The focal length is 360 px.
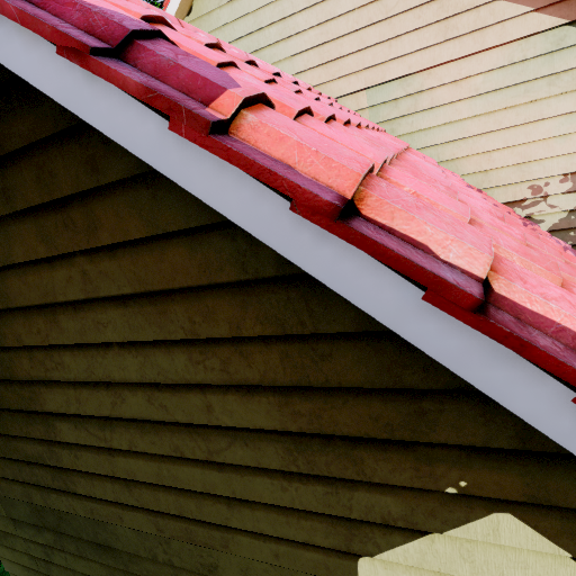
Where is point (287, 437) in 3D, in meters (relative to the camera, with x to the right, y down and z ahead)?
(-0.01, 0.71, 1.70)

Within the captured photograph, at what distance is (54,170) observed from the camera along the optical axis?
1.57m

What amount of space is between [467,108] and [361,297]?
212 inches

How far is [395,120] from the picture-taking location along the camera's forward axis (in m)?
5.53

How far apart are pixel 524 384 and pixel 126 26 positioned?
153cm

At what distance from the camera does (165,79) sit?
1.06m

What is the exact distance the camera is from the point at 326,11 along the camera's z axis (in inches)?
208

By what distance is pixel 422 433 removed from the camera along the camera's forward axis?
145 cm

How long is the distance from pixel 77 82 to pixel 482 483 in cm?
199

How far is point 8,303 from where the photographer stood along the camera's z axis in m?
2.01

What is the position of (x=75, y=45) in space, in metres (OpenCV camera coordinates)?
(-0.60, -0.69, 1.00)

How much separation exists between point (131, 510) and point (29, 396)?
105cm

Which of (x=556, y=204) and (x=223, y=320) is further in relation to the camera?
(x=556, y=204)

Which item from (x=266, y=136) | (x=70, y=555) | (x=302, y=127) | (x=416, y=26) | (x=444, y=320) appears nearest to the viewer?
(x=444, y=320)

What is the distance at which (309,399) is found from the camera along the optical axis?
1.58m

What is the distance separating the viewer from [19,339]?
82.9 inches

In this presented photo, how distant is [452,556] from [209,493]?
4.16 ft

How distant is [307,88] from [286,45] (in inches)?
85.4

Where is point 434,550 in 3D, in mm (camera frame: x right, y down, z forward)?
(662, 1196, 1650)

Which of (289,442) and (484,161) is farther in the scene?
(484,161)

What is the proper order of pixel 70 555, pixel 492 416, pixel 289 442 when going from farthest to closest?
pixel 70 555 > pixel 289 442 > pixel 492 416

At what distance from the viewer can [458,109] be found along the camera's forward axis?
5.25m

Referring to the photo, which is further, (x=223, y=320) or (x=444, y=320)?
(x=223, y=320)
